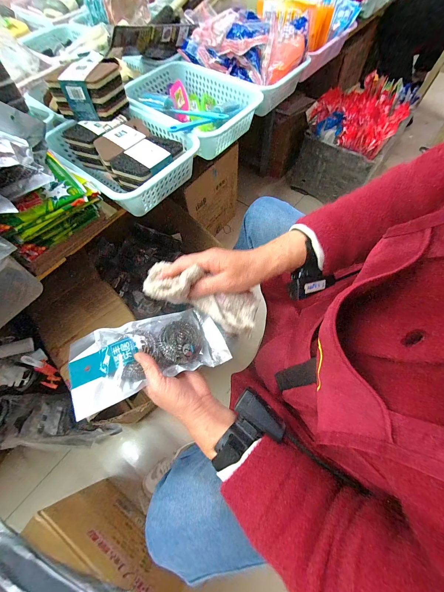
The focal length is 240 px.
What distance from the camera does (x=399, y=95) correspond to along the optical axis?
930 mm

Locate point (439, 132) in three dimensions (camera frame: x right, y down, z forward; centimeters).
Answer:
(117.7, -88.3, 129.5)

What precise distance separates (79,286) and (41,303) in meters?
0.097

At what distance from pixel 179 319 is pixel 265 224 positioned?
0.269m

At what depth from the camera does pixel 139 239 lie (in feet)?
2.824

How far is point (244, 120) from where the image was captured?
550 mm

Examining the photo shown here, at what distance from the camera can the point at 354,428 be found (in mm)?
207

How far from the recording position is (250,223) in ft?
1.741

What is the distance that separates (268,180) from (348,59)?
634 mm

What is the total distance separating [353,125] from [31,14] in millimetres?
1338

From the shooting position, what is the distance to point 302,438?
13.47 inches

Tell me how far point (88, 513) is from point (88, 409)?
42.3 centimetres

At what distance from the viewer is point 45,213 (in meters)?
0.386

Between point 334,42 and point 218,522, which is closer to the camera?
point 218,522

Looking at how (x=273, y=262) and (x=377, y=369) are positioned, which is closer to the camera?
(x=377, y=369)

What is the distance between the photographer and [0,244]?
0.347 meters

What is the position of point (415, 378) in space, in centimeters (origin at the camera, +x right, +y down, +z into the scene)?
(13.8, 5.9, 17.1)

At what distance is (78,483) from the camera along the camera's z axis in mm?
638

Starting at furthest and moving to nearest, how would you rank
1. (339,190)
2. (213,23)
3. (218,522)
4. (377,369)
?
(339,190)
(213,23)
(218,522)
(377,369)

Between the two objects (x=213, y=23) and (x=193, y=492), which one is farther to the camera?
(x=213, y=23)

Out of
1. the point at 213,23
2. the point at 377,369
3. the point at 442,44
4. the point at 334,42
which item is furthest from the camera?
the point at 442,44

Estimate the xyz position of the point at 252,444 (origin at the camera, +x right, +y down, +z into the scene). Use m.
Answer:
(0.037, 0.179, 0.287)

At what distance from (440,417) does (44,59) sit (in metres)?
1.143
